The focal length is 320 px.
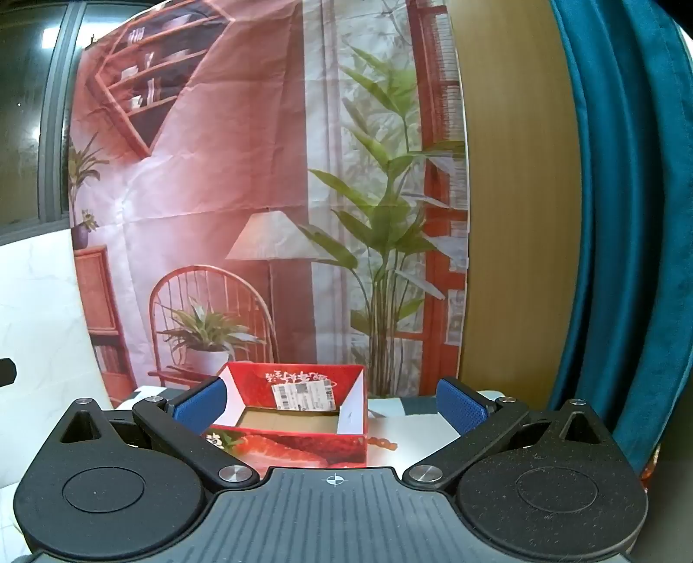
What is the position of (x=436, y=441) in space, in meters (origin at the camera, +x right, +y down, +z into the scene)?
(0.212, 0.276, 0.589)

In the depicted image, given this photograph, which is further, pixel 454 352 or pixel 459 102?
pixel 454 352

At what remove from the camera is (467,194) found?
0.718 m

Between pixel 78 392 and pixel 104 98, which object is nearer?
pixel 104 98

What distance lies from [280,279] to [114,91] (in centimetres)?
87.5

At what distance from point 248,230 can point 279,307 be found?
0.712 feet

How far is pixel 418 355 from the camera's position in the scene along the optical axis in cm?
84.5

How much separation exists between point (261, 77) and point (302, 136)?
0.213 m

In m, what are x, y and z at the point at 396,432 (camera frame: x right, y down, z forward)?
(0.137, 0.270, 0.635)

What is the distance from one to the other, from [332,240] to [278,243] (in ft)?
0.451

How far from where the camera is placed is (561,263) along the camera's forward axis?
2.128 ft

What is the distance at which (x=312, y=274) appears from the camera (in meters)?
0.822

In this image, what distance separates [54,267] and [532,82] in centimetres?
170.2

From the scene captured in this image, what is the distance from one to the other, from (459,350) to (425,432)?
11.50 inches

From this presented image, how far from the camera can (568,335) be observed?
591mm

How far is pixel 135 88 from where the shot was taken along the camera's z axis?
0.712m

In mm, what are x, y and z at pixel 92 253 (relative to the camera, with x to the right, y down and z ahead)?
(-805, -171, 876)

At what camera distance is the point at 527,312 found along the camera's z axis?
0.709 metres

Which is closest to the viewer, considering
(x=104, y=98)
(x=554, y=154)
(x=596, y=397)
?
(x=596, y=397)

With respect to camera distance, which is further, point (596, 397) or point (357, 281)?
point (357, 281)

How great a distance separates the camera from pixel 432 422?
65.1 cm

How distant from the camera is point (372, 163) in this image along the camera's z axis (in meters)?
0.727

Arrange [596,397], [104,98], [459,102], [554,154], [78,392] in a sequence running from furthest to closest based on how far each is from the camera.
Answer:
[78,392] → [104,98] → [459,102] → [554,154] → [596,397]
